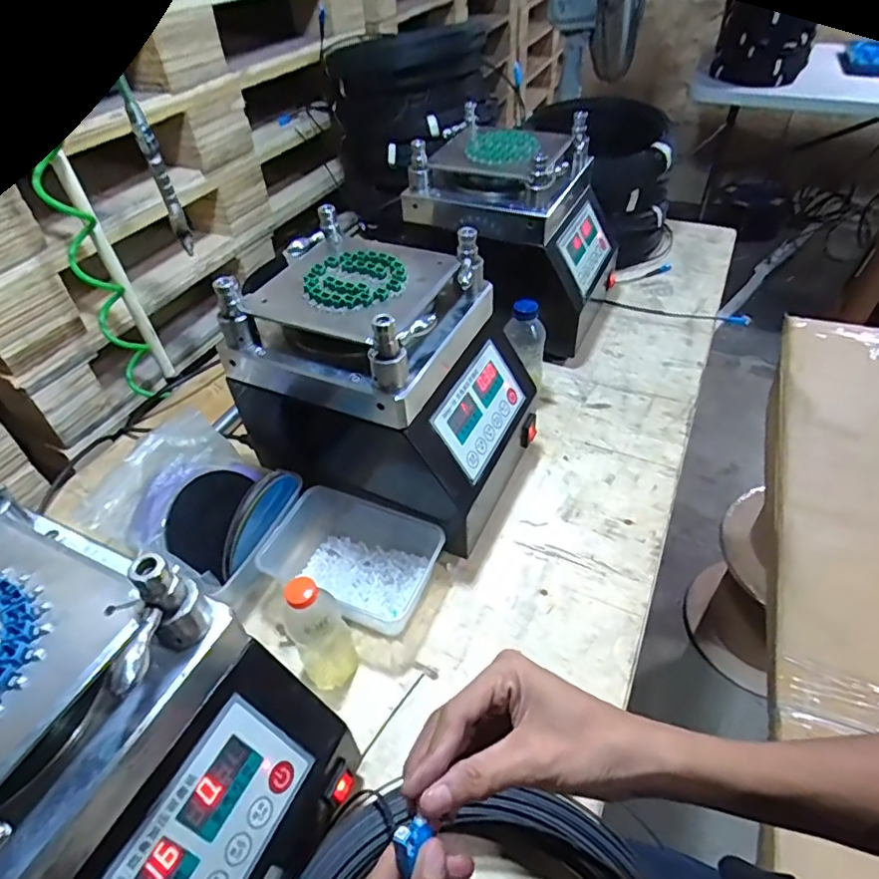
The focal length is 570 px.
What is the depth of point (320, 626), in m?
0.511
